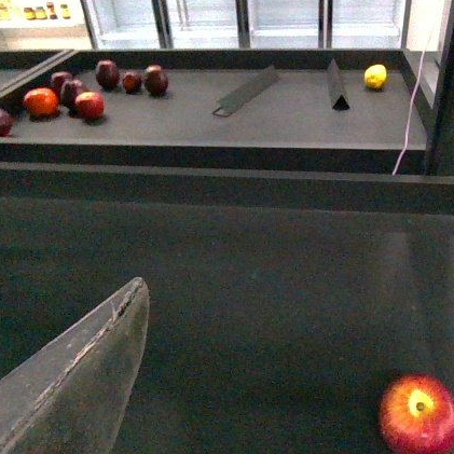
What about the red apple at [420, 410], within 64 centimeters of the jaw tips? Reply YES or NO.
YES

